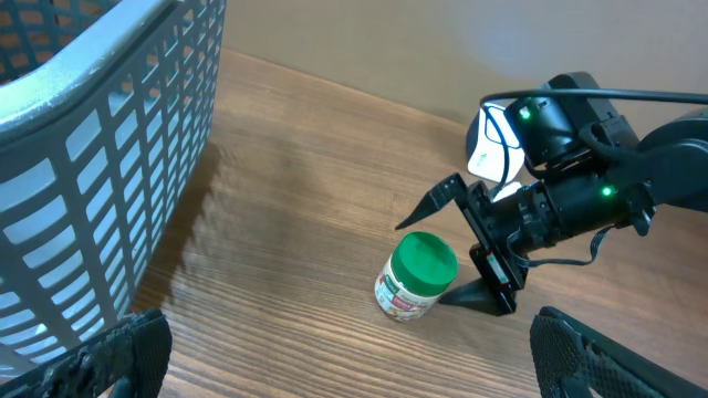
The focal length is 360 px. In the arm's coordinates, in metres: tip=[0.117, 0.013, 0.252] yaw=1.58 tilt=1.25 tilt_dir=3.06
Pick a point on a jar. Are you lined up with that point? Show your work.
Jar: pixel (416, 276)
Going straight down, the gripper lands: below the image
Gap right in the image ≈ 0.113 m
Gap up in the image ≈ 0.150 m
Image right, in the arm's axes = (cos(yaw), sin(yaw)) = (cos(1.58), sin(1.58)) = (-0.009, 1.000)
Image up, in the arm's axes = (-sin(yaw), cos(yaw)) = (-1.000, -0.009)
Move = gap right × image right + gap up × image up = 0.113 × (-0.009, 1.000) + 0.150 × (-1.000, -0.009) = (-0.151, 0.112) m
Target = tip + move = (0.117, 0.013) + (-0.151, 0.112) = (-0.034, 0.125) m
Length of the move = √((-0.151)² + 0.112²) = 0.188 m
Lined up (within 0.02 m)? 0.188 ≥ 0.02, so no
